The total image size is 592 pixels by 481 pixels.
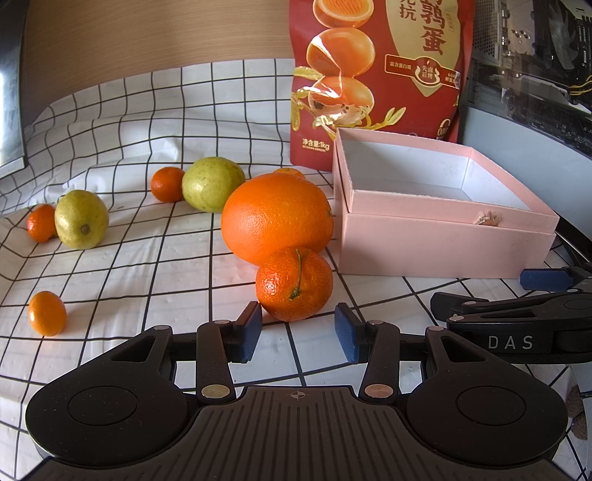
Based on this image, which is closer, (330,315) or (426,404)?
(426,404)

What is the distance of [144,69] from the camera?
308mm

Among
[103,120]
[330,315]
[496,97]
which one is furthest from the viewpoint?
[496,97]

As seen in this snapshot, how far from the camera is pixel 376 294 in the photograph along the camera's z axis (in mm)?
186

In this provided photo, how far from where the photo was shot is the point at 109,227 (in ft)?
0.843

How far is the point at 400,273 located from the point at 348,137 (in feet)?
0.639

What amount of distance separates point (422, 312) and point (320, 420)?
145mm

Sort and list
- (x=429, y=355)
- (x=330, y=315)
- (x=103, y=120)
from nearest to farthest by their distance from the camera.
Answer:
(x=429, y=355), (x=330, y=315), (x=103, y=120)

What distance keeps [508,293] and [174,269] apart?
27.6 cm

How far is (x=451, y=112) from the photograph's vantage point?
0.307 m

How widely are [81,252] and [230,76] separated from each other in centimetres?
30.9

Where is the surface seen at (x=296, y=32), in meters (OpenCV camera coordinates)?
(0.000, -0.274, 0.282)

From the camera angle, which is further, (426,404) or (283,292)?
(283,292)

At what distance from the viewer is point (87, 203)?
201mm

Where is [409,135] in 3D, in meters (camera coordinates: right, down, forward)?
(0.146, -0.139, 0.316)

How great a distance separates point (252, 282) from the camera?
19.5cm

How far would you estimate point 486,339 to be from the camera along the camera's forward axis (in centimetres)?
9.6

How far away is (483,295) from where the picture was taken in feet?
0.591

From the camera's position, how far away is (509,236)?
0.561ft

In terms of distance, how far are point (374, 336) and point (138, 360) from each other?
8.4 centimetres

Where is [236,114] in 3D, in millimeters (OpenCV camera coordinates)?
(-91, -196, 381)

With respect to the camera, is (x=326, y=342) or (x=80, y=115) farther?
(x=80, y=115)

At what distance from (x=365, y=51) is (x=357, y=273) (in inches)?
10.68
